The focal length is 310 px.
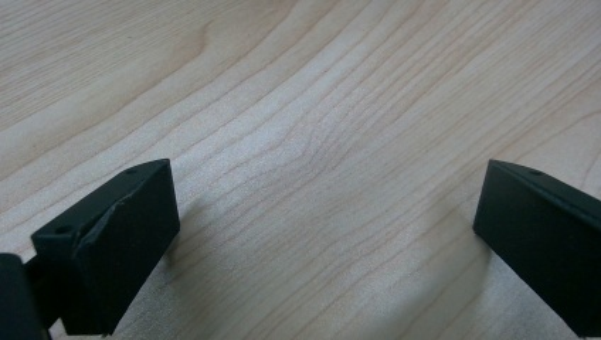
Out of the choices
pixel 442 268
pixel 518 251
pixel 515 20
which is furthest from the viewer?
pixel 515 20

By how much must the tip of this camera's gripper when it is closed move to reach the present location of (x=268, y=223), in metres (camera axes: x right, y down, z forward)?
(-0.023, 0.020, 0.017)

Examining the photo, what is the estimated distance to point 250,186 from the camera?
0.13 m

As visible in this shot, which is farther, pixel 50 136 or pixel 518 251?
pixel 50 136

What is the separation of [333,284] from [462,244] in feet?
0.18

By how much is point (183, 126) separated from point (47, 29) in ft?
0.34

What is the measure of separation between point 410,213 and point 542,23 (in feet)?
0.44

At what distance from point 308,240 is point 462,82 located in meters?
0.11

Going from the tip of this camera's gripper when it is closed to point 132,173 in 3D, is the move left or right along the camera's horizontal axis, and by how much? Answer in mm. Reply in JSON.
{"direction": "left", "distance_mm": 56}

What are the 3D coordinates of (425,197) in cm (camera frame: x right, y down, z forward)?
(5.4, 1.2, 13.3)

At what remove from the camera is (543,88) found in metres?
0.15

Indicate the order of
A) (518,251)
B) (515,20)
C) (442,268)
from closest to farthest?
(518,251), (442,268), (515,20)

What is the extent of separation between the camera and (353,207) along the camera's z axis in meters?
0.13

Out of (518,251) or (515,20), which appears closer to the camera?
(518,251)

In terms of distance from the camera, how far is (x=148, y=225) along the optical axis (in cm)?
8.0

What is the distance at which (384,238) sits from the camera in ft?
0.41

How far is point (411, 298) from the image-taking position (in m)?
0.12

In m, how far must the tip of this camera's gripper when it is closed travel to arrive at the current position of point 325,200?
0.02

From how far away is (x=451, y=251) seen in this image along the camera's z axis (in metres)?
0.12

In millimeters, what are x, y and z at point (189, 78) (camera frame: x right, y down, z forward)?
(-56, -46, 153)

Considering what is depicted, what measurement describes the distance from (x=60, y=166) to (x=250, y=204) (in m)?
0.09

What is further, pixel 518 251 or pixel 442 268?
pixel 442 268

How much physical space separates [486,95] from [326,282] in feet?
0.39

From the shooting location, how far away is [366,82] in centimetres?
14.9

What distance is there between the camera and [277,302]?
11.8 centimetres

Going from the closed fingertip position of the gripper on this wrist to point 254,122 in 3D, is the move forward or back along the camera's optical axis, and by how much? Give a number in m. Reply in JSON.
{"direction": "forward", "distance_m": 0.032}

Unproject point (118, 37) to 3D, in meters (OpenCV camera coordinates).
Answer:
(-0.097, -0.071, 0.163)
